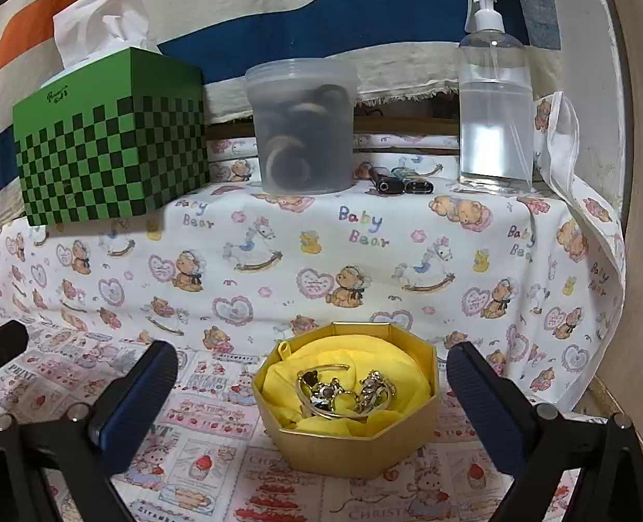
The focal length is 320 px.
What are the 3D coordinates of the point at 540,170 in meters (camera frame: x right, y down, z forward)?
(0.198, -0.079, 0.228)

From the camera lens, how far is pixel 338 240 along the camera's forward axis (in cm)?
22.6

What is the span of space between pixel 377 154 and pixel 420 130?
6.3 cm

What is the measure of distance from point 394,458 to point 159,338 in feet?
0.809

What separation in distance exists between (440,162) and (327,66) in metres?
0.159

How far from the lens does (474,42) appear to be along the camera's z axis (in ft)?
0.652

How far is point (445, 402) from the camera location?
8.46 inches

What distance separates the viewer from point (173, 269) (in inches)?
9.75

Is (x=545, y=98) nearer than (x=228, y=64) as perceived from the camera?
Yes

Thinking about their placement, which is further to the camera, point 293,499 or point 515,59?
point 515,59

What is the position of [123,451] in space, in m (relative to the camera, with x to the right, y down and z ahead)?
(-0.050, 0.049, 0.058)

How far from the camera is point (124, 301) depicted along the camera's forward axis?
0.265 meters

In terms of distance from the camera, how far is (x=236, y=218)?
22.9cm

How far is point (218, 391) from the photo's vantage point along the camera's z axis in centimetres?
23.0

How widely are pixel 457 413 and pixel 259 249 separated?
0.644ft

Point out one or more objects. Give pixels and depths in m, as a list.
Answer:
- jewelry (346, 392): 0.209 m
- gold box (357, 441): 0.141 m
- table (263, 512): 0.134 m

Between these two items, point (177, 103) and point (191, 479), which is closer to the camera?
point (191, 479)

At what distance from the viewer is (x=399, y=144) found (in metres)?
0.303
